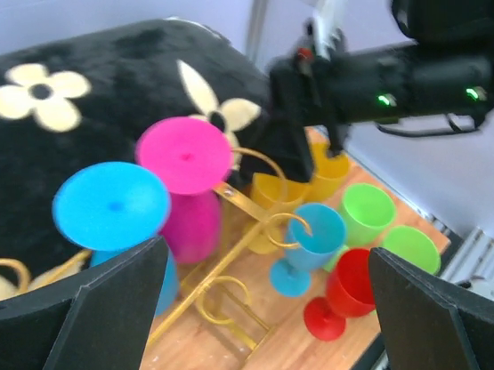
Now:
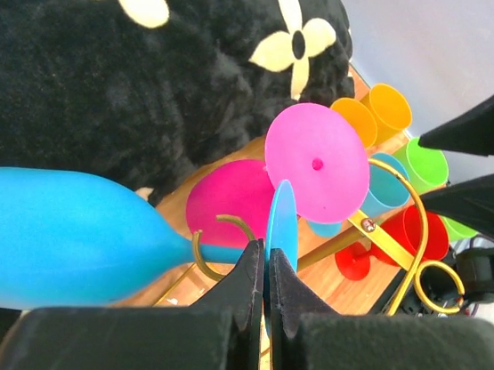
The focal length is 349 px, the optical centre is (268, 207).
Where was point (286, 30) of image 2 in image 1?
[199, 113]
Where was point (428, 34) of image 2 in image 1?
hidden
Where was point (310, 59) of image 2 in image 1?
[235, 132]
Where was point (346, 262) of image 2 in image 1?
[317, 322]
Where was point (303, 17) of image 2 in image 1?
[219, 100]
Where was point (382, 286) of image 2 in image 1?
[362, 346]
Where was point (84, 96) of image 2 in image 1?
[5, 190]
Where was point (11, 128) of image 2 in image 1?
out of view
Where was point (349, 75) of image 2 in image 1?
hidden
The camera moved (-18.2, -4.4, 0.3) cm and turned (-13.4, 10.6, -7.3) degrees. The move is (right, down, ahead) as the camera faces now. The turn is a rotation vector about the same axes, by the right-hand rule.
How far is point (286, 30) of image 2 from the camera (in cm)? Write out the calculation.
Same point in image 1: (199, 113)
Lens distortion: small
With the camera's turn undone = (199, 113) rotated by (13.4, -10.6, 7.3) degrees = (138, -5)
Disparity in x = 138 - 286 = -148 px
Pixels from centre = 138 - 268 = -130 px
Depth = (focal length * move right - pixels from centre * move ahead) / disparity = (349 * (-18.2) - (-130) * 0.3) / (-148) = (-6351.8 - (-39)) / (-148) = -6312.8 / (-148) = 42.7 cm
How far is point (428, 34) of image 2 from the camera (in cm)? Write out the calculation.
Same point in image 1: hidden, so can't triangulate
Estimated depth: about 72.2 cm
